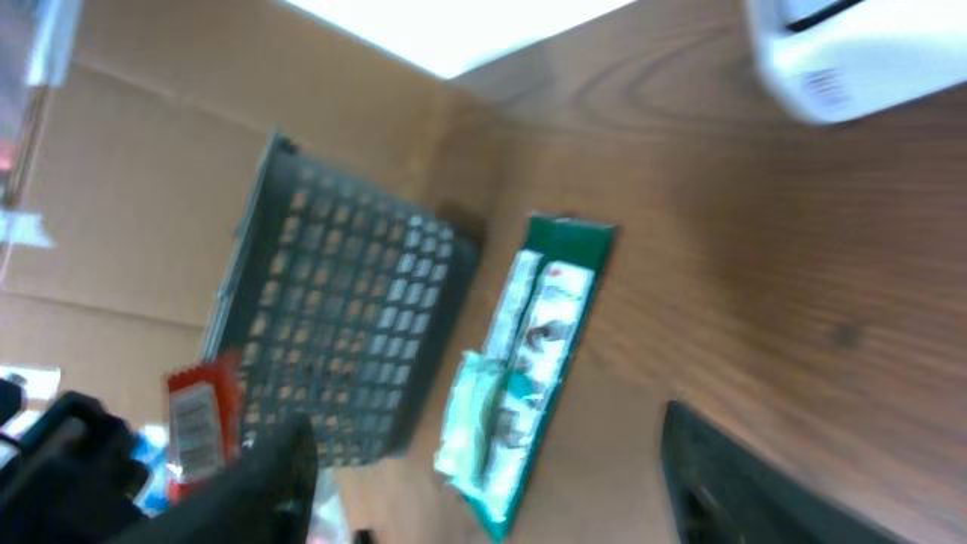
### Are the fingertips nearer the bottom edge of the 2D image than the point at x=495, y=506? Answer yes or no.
no

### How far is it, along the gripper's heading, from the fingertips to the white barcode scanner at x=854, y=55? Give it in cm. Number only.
19.4

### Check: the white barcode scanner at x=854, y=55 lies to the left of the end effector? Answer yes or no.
no

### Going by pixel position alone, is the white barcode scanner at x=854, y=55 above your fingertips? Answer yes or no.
yes

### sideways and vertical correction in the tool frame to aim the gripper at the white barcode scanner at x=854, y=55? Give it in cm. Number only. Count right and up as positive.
18.6, 6.8

